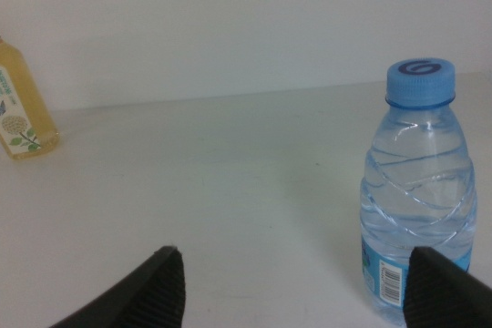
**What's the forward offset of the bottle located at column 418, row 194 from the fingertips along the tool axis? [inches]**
Roughly 3.4 in

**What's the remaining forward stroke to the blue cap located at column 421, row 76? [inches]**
Roughly 3.4 in

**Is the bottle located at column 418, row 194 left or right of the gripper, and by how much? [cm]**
6.5 cm to the right

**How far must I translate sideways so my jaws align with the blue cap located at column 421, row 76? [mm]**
59 mm to the right

